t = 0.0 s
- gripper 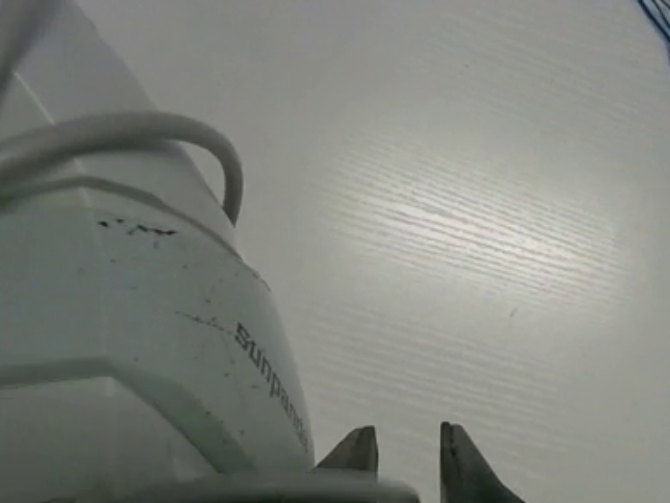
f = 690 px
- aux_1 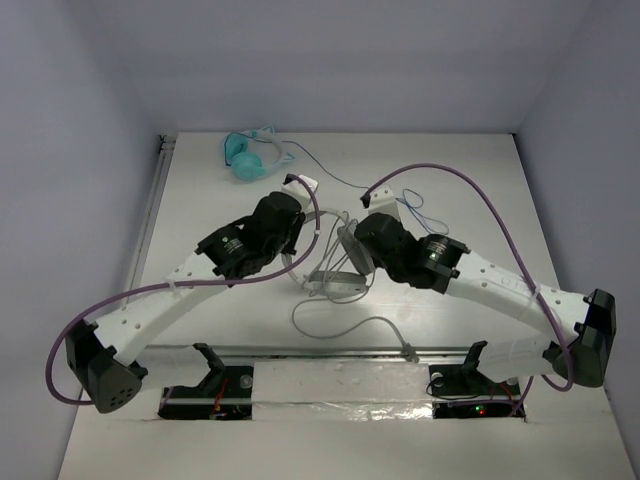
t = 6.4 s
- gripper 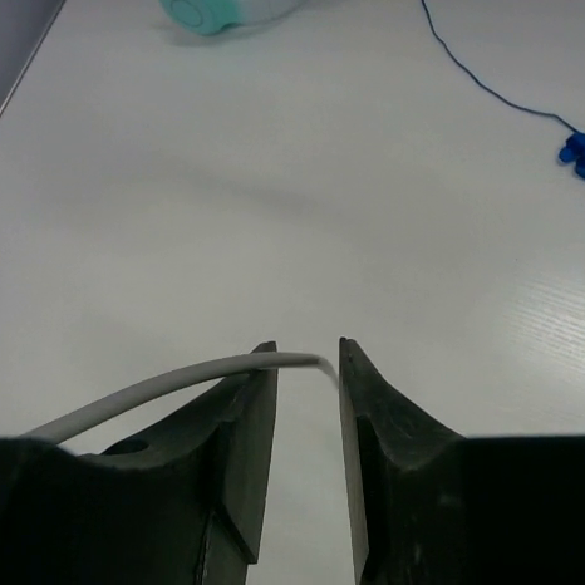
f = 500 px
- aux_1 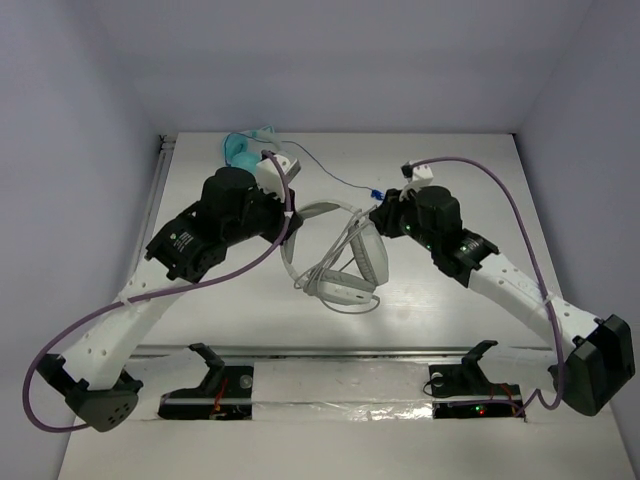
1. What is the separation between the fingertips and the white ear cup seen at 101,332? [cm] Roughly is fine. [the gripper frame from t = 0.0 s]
7 centimetres
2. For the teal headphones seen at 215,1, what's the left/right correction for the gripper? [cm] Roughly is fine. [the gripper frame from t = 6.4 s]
left: 10 centimetres
